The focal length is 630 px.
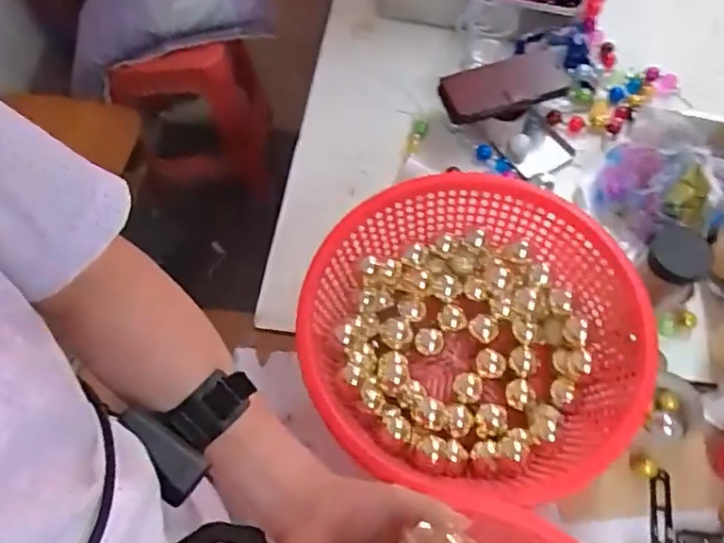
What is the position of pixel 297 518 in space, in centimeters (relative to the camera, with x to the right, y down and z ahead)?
(-4.7, 18.0, 46.2)

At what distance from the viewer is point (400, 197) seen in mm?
728

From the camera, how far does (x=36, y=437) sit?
0.301 metres

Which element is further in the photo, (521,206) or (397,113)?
(397,113)

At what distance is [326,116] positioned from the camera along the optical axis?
1015 millimetres

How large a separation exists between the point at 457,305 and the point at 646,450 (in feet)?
0.872

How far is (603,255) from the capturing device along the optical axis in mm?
693

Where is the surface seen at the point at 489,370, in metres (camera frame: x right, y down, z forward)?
(0.150, 0.115, 0.735)

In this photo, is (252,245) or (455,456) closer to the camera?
(455,456)

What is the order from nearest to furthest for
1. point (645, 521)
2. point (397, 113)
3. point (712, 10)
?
point (645, 521) < point (397, 113) < point (712, 10)

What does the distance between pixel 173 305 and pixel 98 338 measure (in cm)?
5.5

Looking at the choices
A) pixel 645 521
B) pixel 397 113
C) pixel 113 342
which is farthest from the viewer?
pixel 397 113

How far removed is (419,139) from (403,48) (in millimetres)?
210

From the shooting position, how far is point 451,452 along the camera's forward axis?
69.0 centimetres

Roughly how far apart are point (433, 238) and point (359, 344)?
0.558 feet

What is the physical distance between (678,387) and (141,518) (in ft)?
2.018

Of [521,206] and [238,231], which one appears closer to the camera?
[521,206]

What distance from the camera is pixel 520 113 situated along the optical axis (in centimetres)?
88.3

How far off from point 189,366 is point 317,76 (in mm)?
715

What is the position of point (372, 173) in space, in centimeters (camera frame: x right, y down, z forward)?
(1.6, -13.9, 89.6)

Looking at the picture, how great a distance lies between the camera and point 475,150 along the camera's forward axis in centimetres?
92.1

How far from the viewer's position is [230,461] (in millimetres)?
467

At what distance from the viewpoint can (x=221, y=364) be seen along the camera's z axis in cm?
47.2
